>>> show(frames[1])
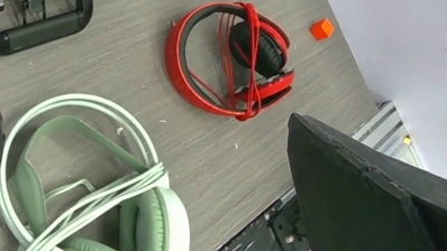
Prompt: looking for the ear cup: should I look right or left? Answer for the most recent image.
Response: Left

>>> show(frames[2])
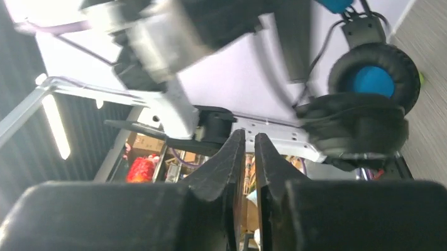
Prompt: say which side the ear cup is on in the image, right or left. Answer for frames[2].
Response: Right

